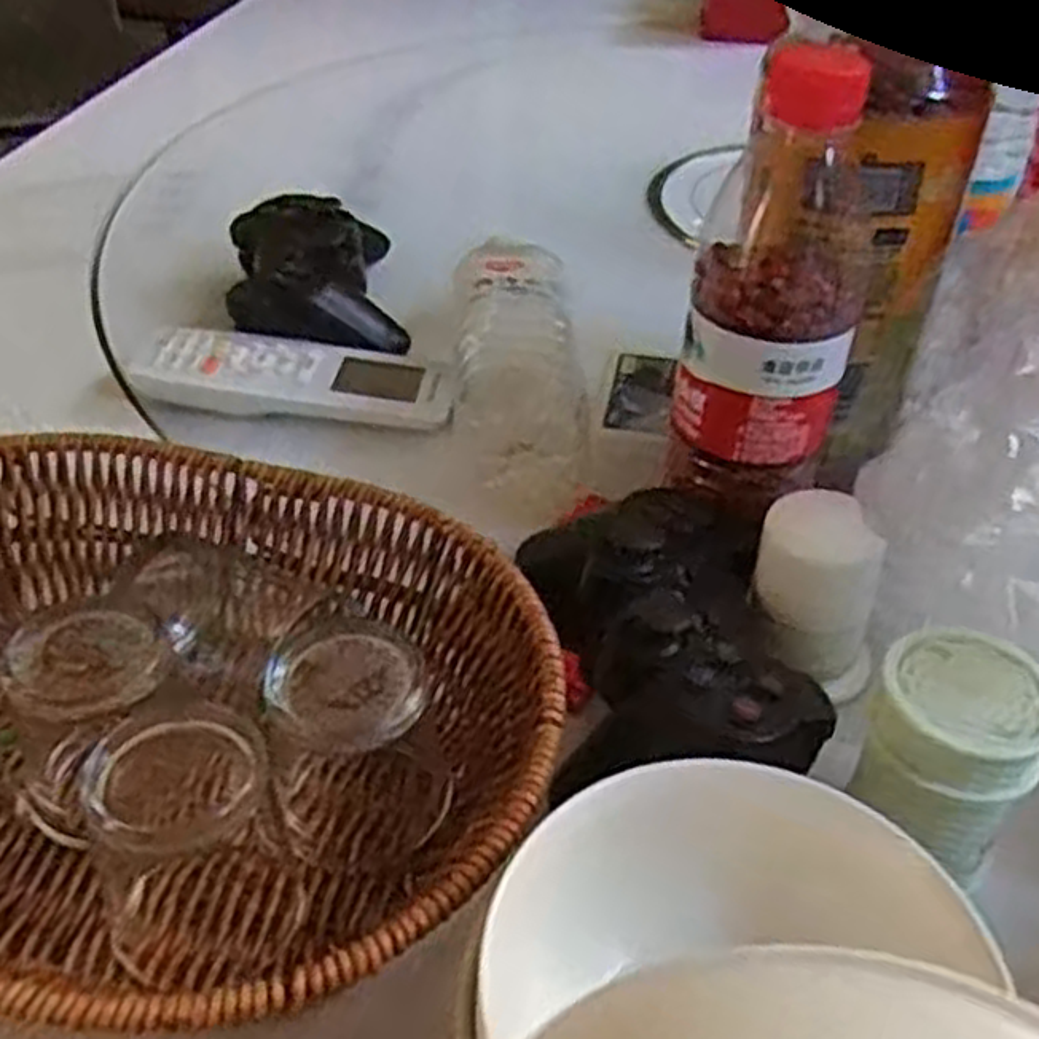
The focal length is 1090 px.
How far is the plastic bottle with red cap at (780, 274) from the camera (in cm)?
40.2
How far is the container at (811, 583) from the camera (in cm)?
39.5
